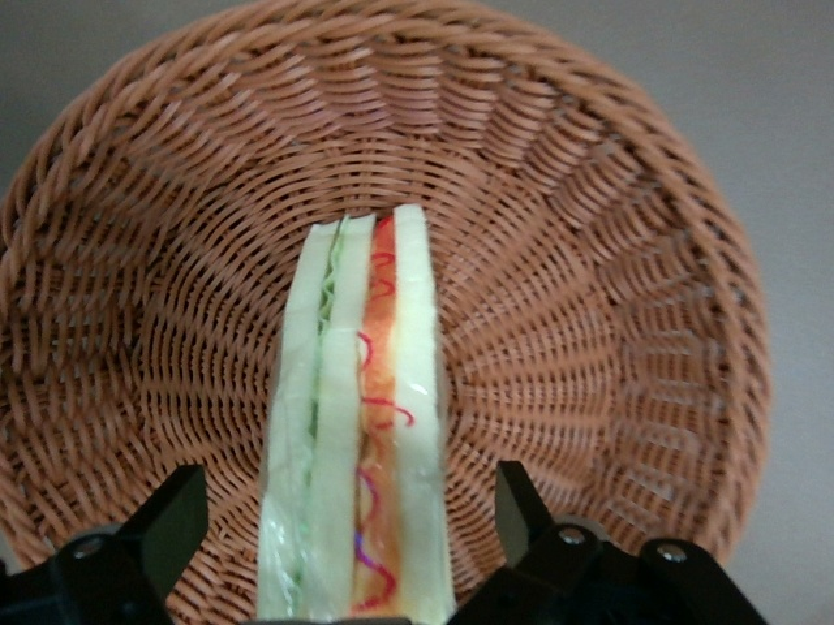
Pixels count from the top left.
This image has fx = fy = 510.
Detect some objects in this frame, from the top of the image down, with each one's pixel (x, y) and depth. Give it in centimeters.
brown wicker basket: [603, 326], 21.8 cm
wrapped sandwich: [353, 522], 14.0 cm

